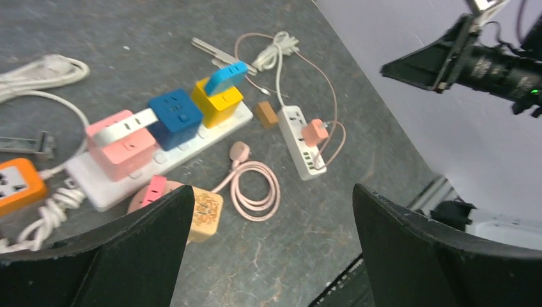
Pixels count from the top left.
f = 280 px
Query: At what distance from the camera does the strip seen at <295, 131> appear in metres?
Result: 0.573 meters
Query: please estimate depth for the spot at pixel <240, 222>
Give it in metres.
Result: 0.463 meters
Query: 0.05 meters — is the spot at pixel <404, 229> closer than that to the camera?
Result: no
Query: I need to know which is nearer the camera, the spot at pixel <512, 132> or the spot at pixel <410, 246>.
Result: the spot at pixel <410, 246>
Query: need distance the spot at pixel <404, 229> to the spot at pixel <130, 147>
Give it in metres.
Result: 0.336 meters
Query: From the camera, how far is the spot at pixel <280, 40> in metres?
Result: 0.690 meters
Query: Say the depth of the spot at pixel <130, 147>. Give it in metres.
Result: 0.340 meters
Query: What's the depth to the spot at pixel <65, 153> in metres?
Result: 0.384 meters
